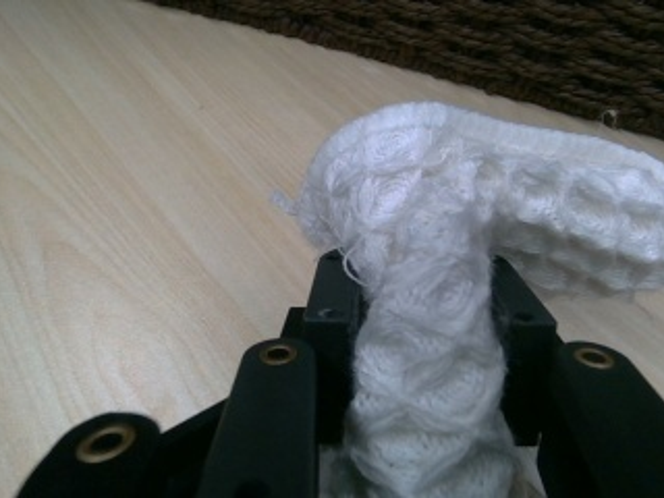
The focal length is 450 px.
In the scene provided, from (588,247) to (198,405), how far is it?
0.376ft

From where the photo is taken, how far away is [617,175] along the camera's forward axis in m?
0.084

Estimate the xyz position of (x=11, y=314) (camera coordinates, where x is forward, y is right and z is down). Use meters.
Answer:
(0.155, -0.105, 0.021)

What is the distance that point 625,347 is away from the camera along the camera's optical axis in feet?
0.452

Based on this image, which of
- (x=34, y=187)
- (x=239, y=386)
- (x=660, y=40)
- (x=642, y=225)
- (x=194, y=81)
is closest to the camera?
(x=239, y=386)

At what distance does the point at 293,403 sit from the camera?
5.9cm

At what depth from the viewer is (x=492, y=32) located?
0.560ft

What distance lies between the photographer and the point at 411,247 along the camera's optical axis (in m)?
0.077

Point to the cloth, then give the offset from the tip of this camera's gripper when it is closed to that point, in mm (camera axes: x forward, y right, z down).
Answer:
[507,218], offset (-29, 16, -12)

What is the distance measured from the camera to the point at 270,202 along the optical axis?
0.172 meters

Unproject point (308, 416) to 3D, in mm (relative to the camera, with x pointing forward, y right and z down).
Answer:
(57, -3, 21)

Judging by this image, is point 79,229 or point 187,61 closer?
point 79,229

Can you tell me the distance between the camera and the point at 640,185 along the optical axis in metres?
0.083

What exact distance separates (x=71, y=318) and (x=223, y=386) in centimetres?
5.7

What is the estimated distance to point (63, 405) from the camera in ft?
0.459

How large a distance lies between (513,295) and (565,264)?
21mm

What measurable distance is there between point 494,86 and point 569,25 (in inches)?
1.50

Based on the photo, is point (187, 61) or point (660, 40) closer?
point (660, 40)
